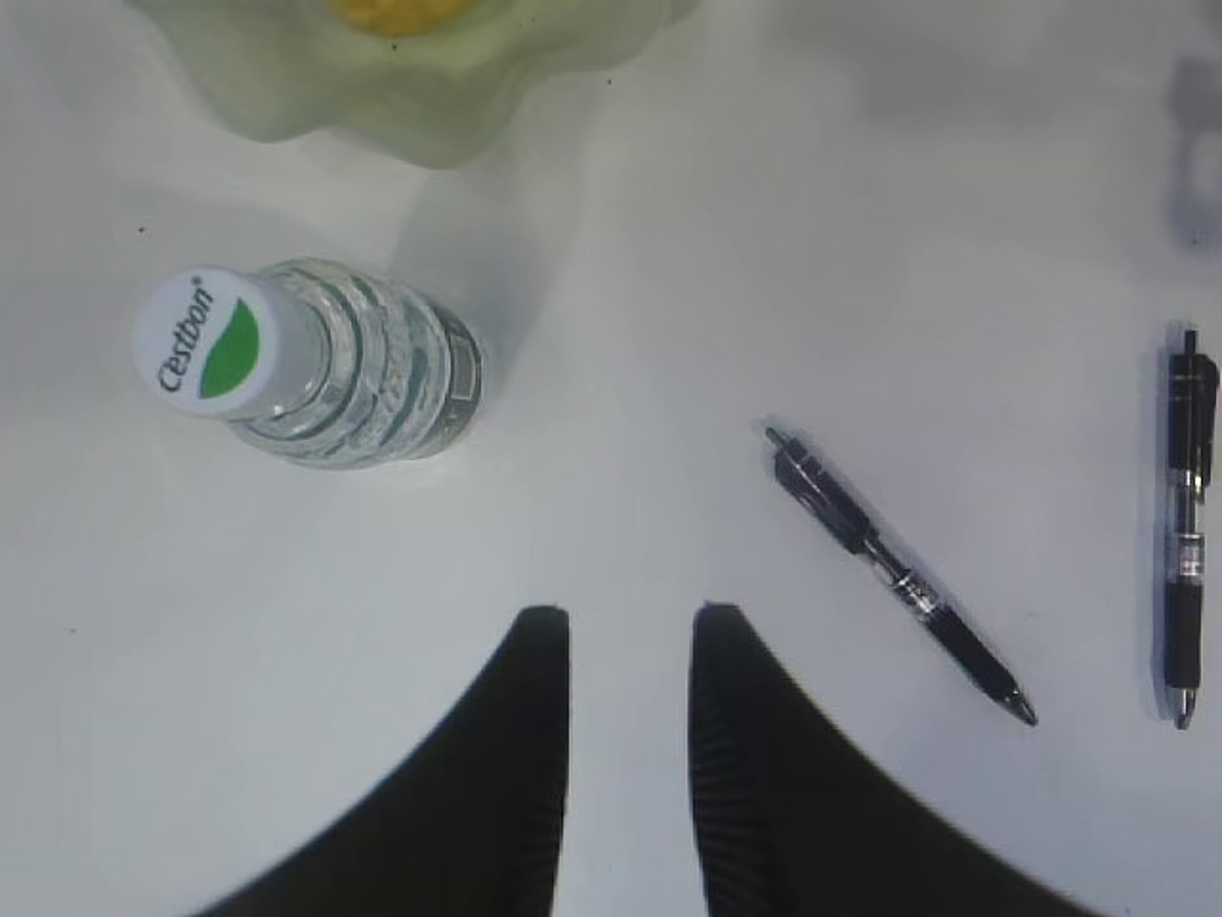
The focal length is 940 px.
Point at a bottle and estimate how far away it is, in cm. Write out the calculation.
Pixel: (365, 373)
Opposite edges: (276, 454), (344, 265)
Size in the image = √((344 - 276)² + (454 - 265)²) = 201 px
True size ≈ 5.2 cm
Depth = focal length × true size / size in the image = 940 × 5.2 / 201 = 24.3 cm
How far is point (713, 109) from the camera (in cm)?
36.4
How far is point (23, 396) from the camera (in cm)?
38.1
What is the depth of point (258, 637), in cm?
37.7
